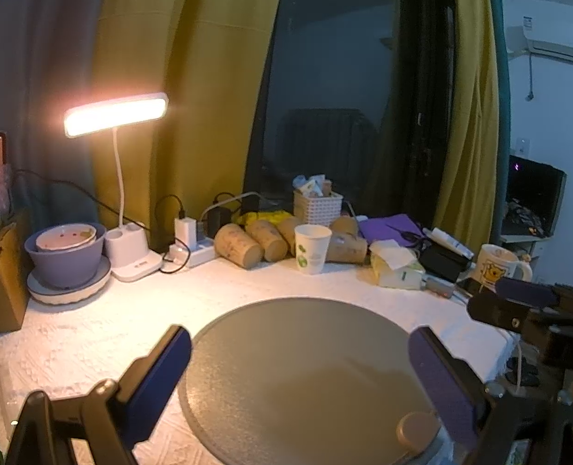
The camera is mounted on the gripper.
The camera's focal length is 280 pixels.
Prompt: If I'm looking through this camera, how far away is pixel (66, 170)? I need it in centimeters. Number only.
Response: 40.7

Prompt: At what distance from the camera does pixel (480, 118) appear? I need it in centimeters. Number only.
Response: 98.4

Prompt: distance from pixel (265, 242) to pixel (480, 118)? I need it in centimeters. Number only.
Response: 114.0

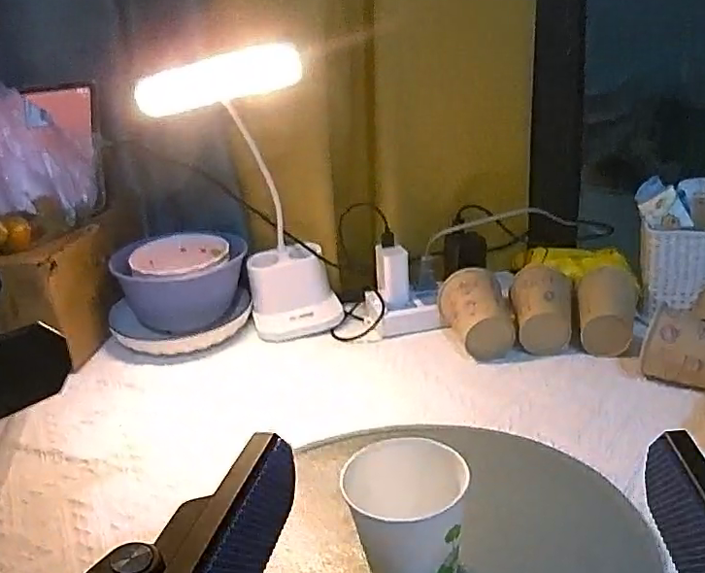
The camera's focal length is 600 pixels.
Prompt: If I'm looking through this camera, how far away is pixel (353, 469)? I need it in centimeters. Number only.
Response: 33.5

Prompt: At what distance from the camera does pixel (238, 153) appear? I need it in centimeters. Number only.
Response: 67.6

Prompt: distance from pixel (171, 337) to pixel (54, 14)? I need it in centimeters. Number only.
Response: 43.8

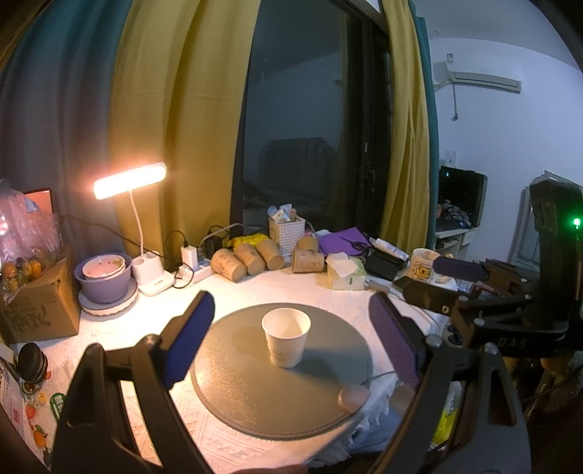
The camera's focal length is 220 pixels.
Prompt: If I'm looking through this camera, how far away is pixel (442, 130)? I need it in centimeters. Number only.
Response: 161.3

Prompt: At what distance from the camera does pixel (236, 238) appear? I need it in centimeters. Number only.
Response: 70.9

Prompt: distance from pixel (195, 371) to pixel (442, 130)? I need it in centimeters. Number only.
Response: 244.4

